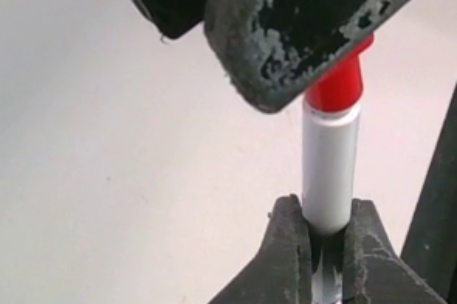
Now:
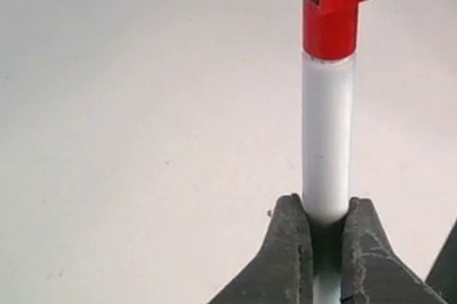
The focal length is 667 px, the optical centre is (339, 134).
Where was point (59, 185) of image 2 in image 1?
[2, 228]
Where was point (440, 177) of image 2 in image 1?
[406, 126]
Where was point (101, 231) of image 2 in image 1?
[55, 266]
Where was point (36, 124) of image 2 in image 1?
out of view
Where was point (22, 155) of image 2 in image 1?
out of view
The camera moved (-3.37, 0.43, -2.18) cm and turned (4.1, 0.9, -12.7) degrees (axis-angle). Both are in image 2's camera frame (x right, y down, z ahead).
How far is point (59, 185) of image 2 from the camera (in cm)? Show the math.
Match in image 1: (2, 228)
Lens distortion: small
With the camera's turn undone = (2, 228) rotated by (-4.1, -0.9, 12.7) degrees = (-32, 198)
Disparity in x = -32 - 59 = -91 px
Pixels from centre = -32 - 339 = -371 px
Depth = (focal length * move right - pixels from centre * move ahead) / disparity = (667 * (-3.37) - (-371) * (-2.18)) / (-91) = (-2247.79 - 808.78) / (-91) = -3056.57 / (-91) = 33.6 cm
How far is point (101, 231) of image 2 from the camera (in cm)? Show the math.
Match in image 1: (55, 266)
Lens distortion: small
With the camera's turn undone = (55, 266) rotated by (-4.1, -0.9, 12.7) degrees = (11, 248)
Disparity in x = 11 - 101 = -90 px
Pixels from centre = 11 - 339 = -328 px
Depth = (focal length * move right - pixels from centre * move ahead) / disparity = (667 * (-3.37) - (-328) * (-2.18)) / (-90) = (-2247.79 - 715.04) / (-90) = -2962.83 / (-90) = 32.9 cm
